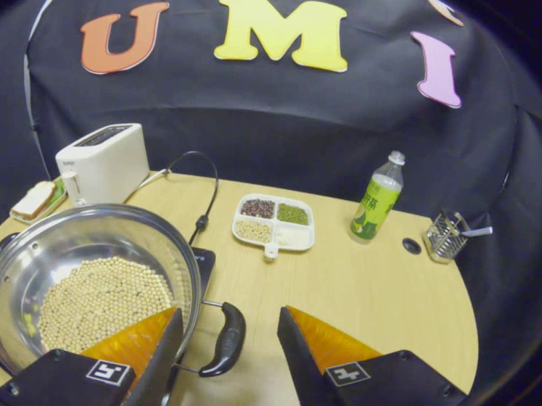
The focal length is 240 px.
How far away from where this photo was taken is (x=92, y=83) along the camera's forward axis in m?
0.47

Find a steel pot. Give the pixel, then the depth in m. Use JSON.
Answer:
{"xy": [54, 253], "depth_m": 0.207}

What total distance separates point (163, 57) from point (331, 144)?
1.782 feet

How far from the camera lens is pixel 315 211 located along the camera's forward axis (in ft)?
1.78

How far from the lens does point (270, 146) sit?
0.65m

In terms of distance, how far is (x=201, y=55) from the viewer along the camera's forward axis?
47.6 cm

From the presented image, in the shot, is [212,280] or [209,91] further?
[209,91]

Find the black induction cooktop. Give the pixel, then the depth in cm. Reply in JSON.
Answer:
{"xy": [204, 260], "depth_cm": 30.7}

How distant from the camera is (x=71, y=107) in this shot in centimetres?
49.6

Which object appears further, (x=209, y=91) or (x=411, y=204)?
(x=411, y=204)

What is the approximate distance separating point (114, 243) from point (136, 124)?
37.6cm

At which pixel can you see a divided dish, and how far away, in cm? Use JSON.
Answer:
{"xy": [273, 222], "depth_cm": 45.4}

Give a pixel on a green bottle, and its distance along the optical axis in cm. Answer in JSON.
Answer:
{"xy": [376, 199], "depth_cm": 40.7}

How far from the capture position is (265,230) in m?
0.43

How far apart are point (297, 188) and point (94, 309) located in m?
0.64

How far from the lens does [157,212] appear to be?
447mm

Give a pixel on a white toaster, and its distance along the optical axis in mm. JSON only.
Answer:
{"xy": [103, 162], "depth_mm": 345}

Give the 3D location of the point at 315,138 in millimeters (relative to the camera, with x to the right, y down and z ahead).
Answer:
(132, -209, 633)

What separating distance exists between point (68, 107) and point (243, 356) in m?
0.91

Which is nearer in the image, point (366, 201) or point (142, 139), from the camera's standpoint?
point (366, 201)

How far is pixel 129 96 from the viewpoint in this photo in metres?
0.52

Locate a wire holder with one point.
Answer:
(445, 235)

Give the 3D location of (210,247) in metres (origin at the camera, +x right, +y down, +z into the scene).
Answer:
(-0.107, 0.090, 0.395)
